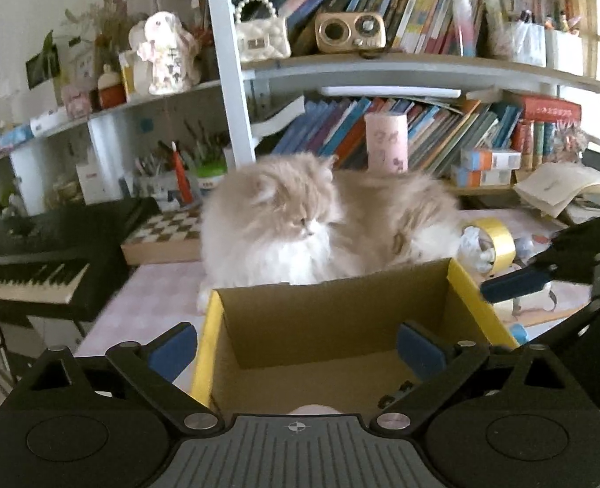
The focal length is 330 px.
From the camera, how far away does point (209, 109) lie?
2.885 ft

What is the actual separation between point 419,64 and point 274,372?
69.9cm

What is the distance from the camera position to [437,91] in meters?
0.624

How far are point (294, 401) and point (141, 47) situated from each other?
63.7 cm

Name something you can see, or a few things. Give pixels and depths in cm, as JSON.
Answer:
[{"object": "fluffy cream cat", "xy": [315, 223], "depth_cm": 43.4}, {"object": "yellow tape roll", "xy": [495, 241], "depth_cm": 41.3}, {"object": "keyboard piano", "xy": [33, 258], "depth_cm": 63.2}, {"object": "open cardboard box", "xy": [333, 316], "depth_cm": 32.4}, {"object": "chessboard", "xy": [165, 232], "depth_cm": 61.5}]

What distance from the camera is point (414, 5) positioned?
21.52 inches

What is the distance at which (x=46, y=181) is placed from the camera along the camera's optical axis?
2.978 ft

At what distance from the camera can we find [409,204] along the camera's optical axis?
490mm

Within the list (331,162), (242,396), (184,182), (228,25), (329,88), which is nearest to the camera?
(242,396)

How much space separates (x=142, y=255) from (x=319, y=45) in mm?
540

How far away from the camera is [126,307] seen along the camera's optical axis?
1.598 feet

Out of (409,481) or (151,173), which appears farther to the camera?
(151,173)

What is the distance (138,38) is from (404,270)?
63.0cm

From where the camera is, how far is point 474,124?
2.178 ft

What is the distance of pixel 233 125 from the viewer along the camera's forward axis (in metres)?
0.626

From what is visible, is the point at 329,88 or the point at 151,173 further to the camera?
the point at 151,173

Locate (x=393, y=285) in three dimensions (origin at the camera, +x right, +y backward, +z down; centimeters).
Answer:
(9.3, -31.3, 4.1)

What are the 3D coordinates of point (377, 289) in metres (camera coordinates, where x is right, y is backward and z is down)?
(0.076, -0.314, 0.044)
